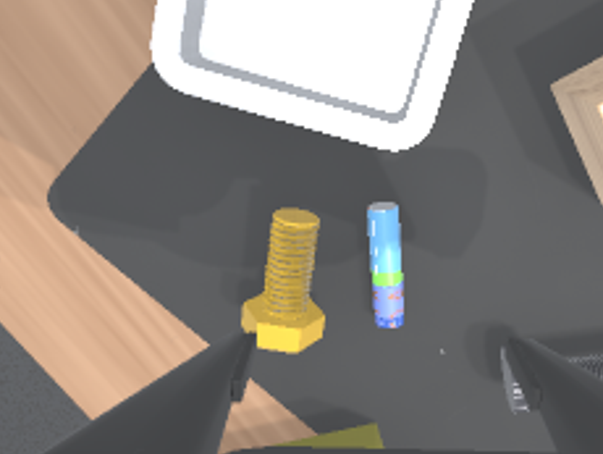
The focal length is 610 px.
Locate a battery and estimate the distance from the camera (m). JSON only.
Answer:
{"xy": [386, 263], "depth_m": 0.205}

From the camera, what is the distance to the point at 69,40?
0.204m

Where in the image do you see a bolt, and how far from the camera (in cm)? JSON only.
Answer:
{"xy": [287, 287], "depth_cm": 20.3}

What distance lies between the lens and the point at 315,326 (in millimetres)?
209

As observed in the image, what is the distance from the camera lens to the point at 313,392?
0.238 m

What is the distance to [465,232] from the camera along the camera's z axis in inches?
8.25

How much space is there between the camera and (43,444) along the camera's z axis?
51.09 inches
